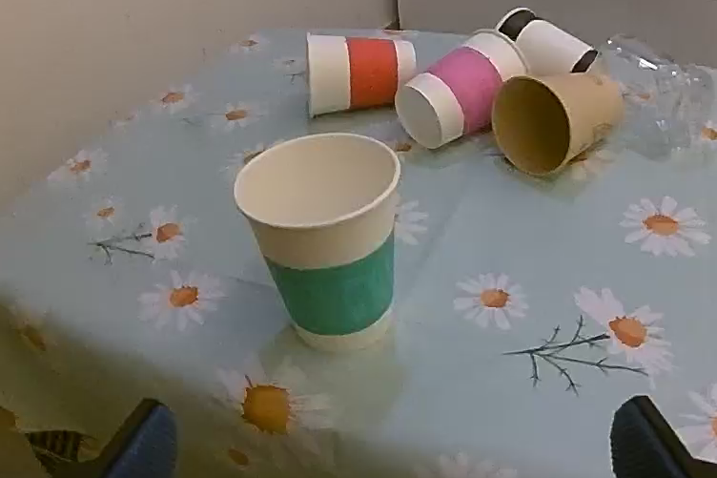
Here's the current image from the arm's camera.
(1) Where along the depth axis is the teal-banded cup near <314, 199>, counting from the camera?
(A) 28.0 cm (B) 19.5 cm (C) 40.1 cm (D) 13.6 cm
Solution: (A) 28.0 cm
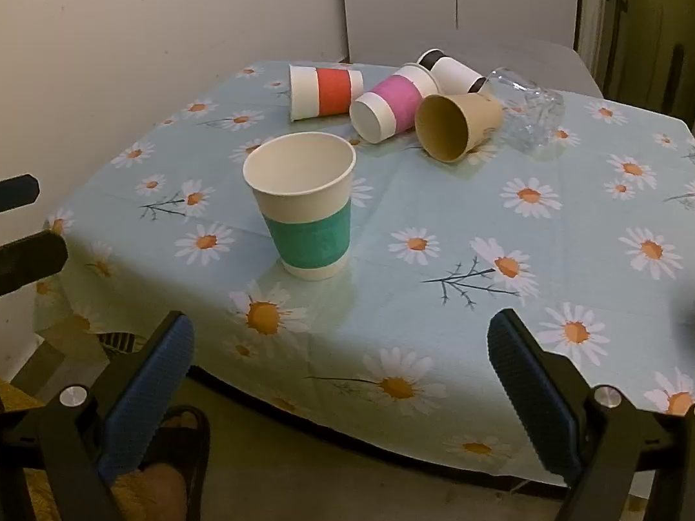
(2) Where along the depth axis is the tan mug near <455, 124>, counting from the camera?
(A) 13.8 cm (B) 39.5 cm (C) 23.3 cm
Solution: (B) 39.5 cm
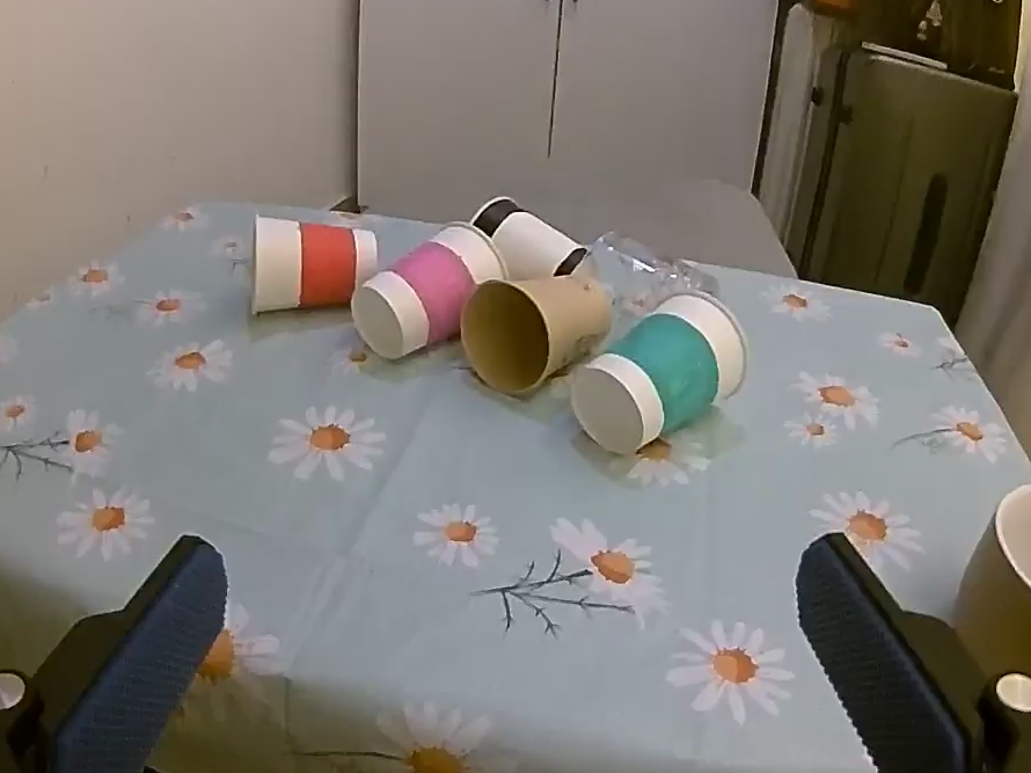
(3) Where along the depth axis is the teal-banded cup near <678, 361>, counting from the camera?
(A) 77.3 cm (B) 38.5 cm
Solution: (B) 38.5 cm
